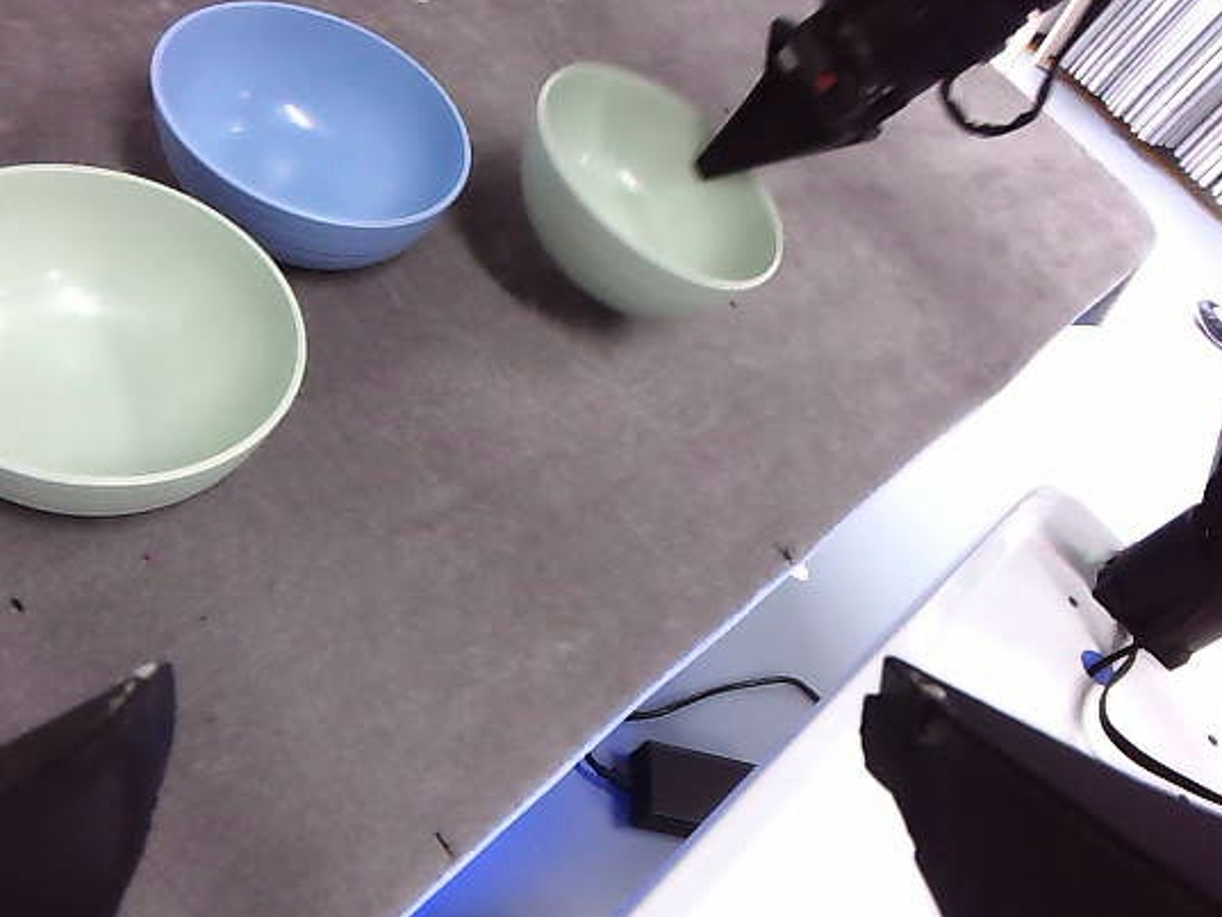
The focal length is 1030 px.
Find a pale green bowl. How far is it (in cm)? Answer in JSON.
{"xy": [647, 189], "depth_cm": 56.1}
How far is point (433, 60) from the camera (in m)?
0.60
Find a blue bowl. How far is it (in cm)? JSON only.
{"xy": [310, 108], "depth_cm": 50.2}
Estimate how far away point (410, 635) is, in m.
0.39
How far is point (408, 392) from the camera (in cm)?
45.3
